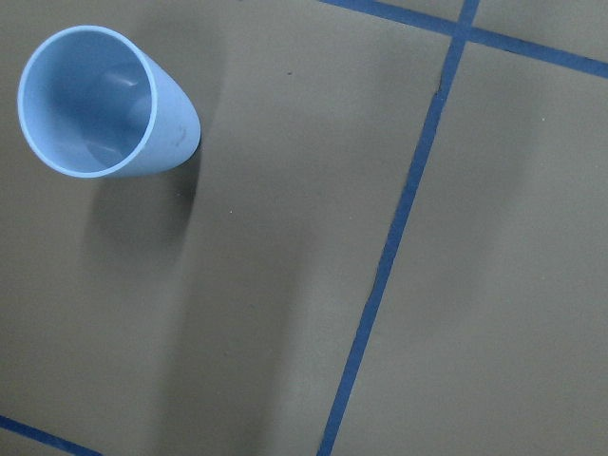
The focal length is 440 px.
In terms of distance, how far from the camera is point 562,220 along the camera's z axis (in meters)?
0.310

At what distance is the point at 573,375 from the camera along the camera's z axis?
12.45 inches

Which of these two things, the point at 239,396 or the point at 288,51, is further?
the point at 239,396

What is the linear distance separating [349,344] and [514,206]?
156 millimetres

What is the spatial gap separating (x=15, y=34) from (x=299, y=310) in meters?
0.308

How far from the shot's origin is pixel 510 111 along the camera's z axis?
308 mm

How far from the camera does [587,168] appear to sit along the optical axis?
1.003ft

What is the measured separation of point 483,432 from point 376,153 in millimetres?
221

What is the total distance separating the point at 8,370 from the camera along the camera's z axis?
36.0cm

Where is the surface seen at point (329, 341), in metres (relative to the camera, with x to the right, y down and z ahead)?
(0.018, 0.087, 0.332)

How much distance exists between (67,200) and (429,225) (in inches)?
10.99

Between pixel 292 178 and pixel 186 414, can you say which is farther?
pixel 186 414

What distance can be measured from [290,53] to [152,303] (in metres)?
0.217

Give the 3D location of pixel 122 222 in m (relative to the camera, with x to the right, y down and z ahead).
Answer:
(-0.143, -0.003, 0.342)

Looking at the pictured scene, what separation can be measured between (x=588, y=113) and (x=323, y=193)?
0.629 feet

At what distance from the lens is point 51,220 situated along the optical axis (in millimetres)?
348

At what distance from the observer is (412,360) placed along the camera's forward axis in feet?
1.073

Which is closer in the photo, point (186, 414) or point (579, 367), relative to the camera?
point (579, 367)

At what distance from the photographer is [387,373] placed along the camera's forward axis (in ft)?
1.081

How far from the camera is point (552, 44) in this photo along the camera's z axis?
0.303 m

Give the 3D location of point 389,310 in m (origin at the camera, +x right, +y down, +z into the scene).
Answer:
(0.063, 0.062, 0.326)
